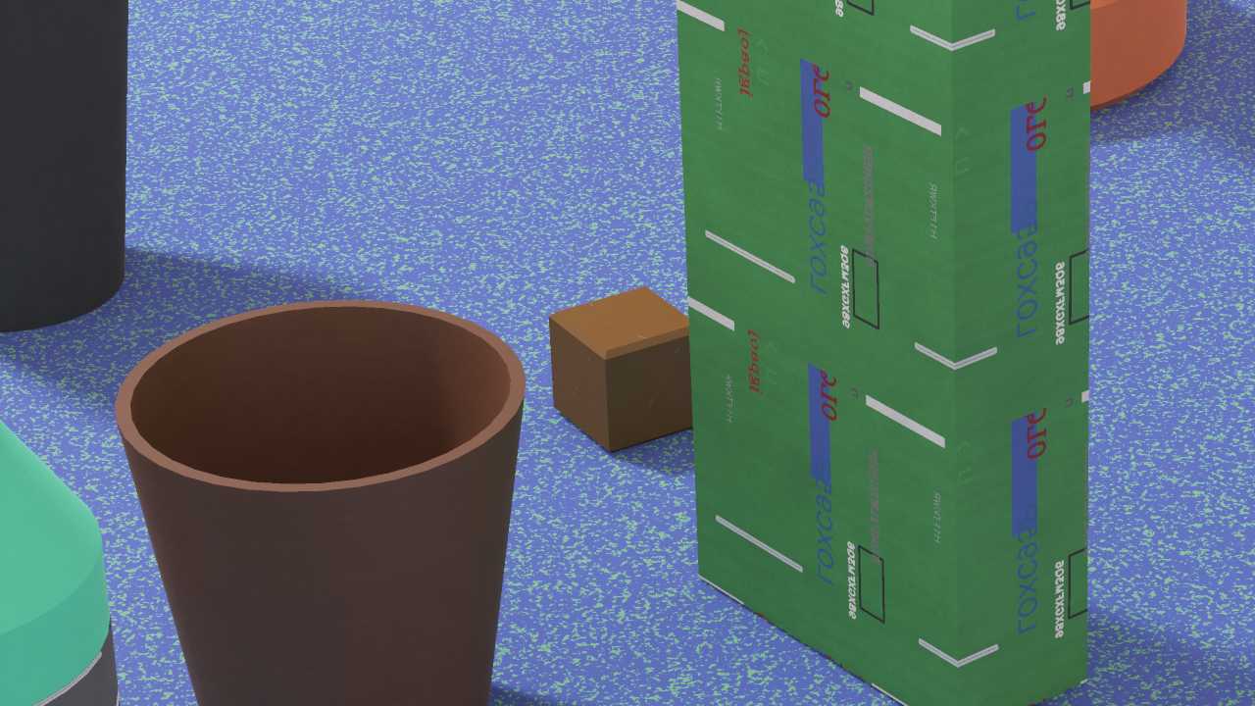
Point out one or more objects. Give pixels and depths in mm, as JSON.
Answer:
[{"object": "cup", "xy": [335, 551], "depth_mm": 867}]

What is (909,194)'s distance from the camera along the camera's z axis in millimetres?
871

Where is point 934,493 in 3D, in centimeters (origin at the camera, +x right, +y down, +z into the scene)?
(6.0, 2.7, 89.5)

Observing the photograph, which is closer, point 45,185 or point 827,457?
point 827,457

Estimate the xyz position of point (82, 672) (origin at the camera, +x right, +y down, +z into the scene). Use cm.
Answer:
(-9.2, 5.4, 77.2)

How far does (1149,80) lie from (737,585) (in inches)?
10.90

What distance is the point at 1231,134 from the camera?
1.166 m

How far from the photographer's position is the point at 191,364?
36.10 inches

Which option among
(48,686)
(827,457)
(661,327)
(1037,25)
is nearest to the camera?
(48,686)

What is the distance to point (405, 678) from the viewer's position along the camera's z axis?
889 millimetres

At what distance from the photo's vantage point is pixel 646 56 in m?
1.226

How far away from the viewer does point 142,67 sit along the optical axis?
1234mm

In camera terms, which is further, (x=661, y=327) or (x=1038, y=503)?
(x=661, y=327)

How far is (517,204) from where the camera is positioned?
1.147m

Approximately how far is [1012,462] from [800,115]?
0.079 meters

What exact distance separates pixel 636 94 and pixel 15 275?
19.5 cm

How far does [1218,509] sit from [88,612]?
0.313m

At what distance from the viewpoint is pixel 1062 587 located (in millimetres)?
917
